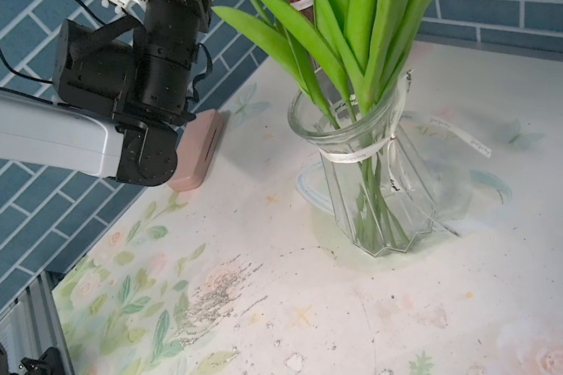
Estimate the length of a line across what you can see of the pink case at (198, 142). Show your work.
Real size ≈ 16.1 cm
Edges: (180, 191), (211, 110)
Apparent size = √((211 − 180)² + (191 − 110)²) = 87 px
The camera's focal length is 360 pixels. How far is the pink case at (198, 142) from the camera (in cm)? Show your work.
Distance from the camera = focal length × real size ÷ apparent size = 360 × 16.1 ÷ 87 = 66.6 cm
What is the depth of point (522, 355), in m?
0.31
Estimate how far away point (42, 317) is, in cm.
65.1
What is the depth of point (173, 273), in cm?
55.7
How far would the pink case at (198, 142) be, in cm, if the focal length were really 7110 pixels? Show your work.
Distance from the camera = focal length × real size ÷ apparent size = 7110 × 16.1 ÷ 87 = 1315.8 cm
